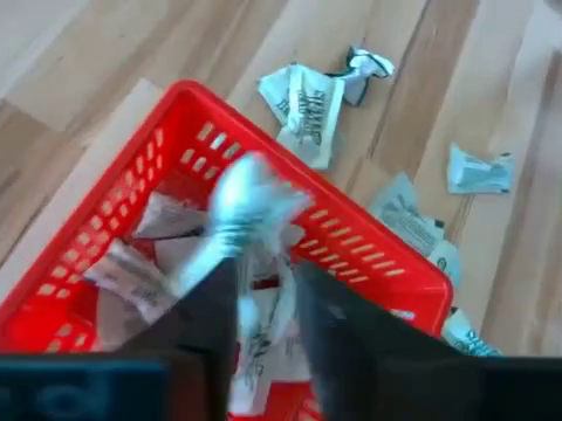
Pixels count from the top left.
Let me know the depth of the packet near [477, 176]. Round it.
That's 26 centimeters.

Which vertical way does the arm shift, in its camera's picture, to aim straight at the bright red low-walled plastic basket near [193, 135]?
Up, toward the bright red low-walled plastic basket near [193, 135].

Would a move to the left bring the gripper in line with the bright red low-walled plastic basket near [193, 135]?
yes

Is the bright red low-walled plastic basket near [193, 135] still farther away than 17 centimeters along the line the tool tip is pointing?
no

The packet near [477, 176], left of the hand or right of it?
For the packet near [477, 176], it's right.

